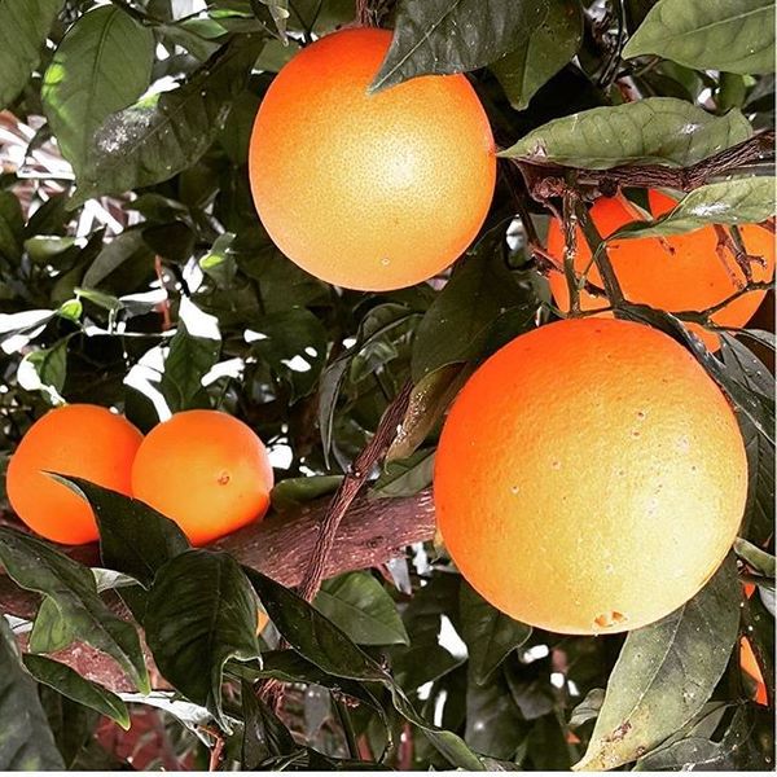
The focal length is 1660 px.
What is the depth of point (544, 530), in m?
0.423
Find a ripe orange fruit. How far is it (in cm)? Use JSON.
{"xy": [589, 477], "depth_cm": 42.0}
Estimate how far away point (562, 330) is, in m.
0.443
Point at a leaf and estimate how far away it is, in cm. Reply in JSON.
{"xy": [632, 136], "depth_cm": 45.7}
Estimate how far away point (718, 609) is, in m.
0.490
